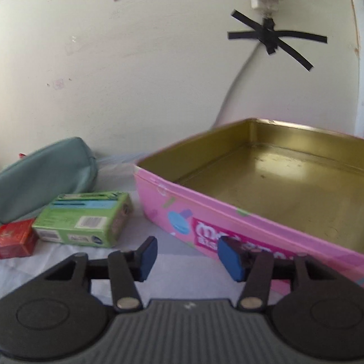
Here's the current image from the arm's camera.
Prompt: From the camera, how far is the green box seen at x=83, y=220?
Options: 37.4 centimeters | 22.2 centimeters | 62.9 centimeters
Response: 22.2 centimeters

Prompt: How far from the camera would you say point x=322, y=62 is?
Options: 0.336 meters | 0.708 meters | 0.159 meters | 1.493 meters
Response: 0.336 meters

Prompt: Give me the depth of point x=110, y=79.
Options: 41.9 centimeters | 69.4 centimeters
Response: 41.9 centimeters

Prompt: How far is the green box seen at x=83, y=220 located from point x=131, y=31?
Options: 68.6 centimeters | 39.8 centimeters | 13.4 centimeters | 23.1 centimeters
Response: 39.8 centimeters

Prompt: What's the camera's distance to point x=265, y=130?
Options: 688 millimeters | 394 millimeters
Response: 394 millimeters

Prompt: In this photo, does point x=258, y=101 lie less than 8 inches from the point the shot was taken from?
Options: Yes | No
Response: No

